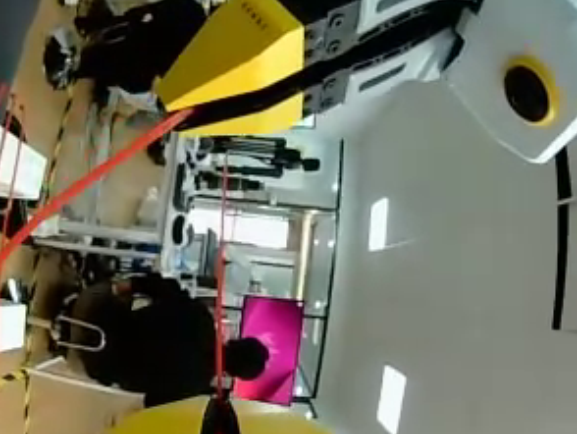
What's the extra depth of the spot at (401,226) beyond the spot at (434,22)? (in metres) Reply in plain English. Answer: Estimated 4.10 metres.
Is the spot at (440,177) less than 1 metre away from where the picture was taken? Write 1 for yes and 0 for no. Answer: 0
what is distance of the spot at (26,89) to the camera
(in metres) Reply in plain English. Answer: Depth: 1.65 metres.
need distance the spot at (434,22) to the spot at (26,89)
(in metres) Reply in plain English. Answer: 2.06 metres or so.
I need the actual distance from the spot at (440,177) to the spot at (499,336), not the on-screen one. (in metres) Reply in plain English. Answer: The distance is about 1.59 metres.
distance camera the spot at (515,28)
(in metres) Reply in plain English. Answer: The spot at (515,28) sits about 0.13 metres away.
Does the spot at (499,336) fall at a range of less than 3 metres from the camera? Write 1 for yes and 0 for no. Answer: 1
